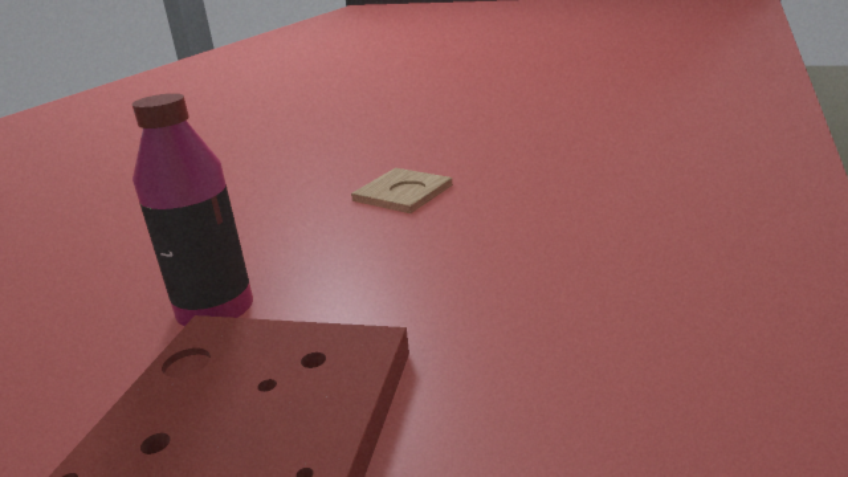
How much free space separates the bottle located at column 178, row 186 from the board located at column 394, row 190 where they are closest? 16 centimetres.
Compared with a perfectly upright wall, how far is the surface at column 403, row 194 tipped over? 84 degrees.
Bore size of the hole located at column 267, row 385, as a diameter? 1 centimetre.
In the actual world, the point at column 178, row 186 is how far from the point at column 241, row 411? 14 centimetres.
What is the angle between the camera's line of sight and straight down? 63 degrees.
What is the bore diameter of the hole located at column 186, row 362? 3 centimetres.
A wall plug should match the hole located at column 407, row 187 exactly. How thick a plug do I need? 3 centimetres.
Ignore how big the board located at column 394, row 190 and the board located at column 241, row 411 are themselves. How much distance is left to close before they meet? 19 centimetres.
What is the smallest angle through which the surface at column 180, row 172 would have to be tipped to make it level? 65 degrees.
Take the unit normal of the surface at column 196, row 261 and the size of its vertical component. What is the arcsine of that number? 0 degrees.
